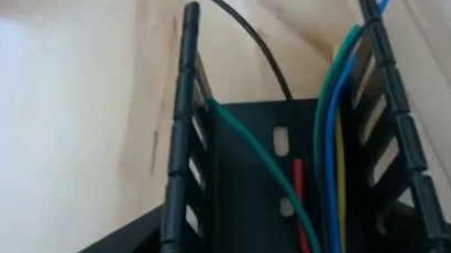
Measure the sideways offset of the black duct at (287, 226) from the jaws. Give it in m.
0.001 m to the right
